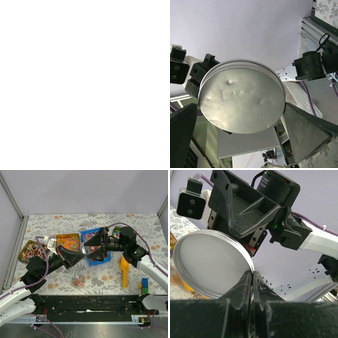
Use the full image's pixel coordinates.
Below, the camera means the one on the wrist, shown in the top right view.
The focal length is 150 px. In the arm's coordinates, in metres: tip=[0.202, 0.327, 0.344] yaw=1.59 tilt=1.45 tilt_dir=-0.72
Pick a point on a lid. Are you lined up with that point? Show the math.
Lid: at (241, 101)
Going straight down, the gripper lands at: (239, 104)
Gap right in the picture ≈ -0.005 m
Gap up in the picture ≈ 0.011 m
Picture right, in the arm's axes = (cos(yaw), sin(yaw)) = (cos(1.59), sin(1.59)) = (-0.019, 1.000)
Picture up, in the arm's axes = (-sin(yaw), cos(yaw)) = (-1.000, -0.019)
Move = gap right × picture right + gap up × picture up = -0.005 × (-0.019, 1.000) + 0.011 × (-1.000, -0.019) = (-0.011, -0.005) m
Goal = tip + move = (0.202, 0.327) + (-0.011, -0.005) = (0.191, 0.322) m
Distance to move = √((-0.011)² + (-0.005)²) = 0.012 m
Lined up (within 0.02 m)? 0.012 < 0.02, so yes
